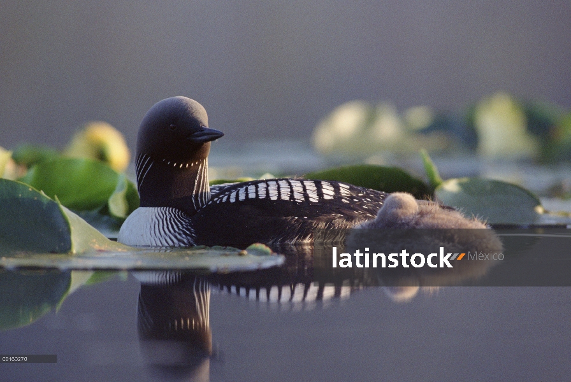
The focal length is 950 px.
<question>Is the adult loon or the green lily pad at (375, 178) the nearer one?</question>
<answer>adult loon</answer>
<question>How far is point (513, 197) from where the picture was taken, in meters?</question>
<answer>1.63</answer>
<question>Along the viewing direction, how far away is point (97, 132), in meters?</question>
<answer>2.07</answer>
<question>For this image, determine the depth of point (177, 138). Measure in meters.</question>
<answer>1.37</answer>
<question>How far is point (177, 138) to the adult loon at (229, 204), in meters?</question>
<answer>0.12</answer>
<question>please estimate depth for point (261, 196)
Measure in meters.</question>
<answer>1.36</answer>
